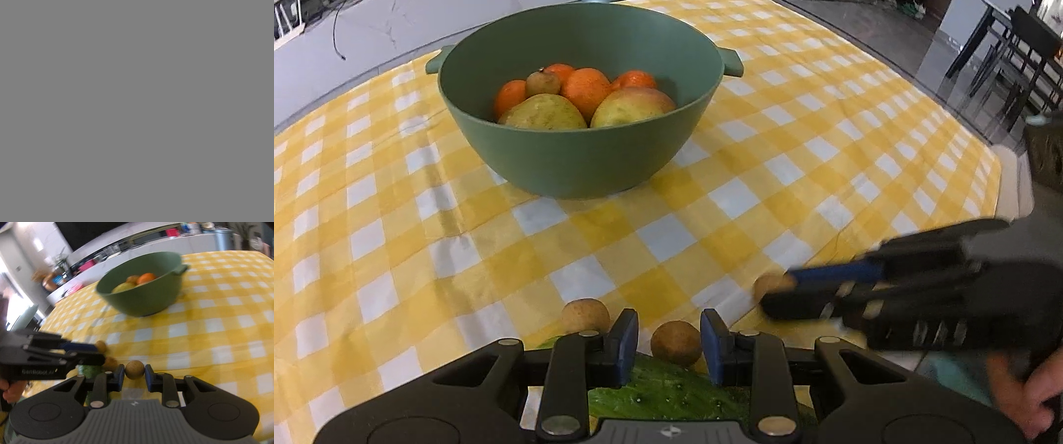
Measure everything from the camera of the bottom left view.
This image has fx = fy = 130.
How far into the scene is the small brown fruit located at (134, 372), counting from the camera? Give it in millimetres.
about 132 millimetres
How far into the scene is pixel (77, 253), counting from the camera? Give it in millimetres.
about 1616 millimetres
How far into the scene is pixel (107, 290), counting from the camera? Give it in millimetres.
about 286 millimetres
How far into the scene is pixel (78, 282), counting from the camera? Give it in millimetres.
about 1808 millimetres
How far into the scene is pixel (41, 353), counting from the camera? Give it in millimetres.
about 114 millimetres
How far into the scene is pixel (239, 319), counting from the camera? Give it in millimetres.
about 162 millimetres
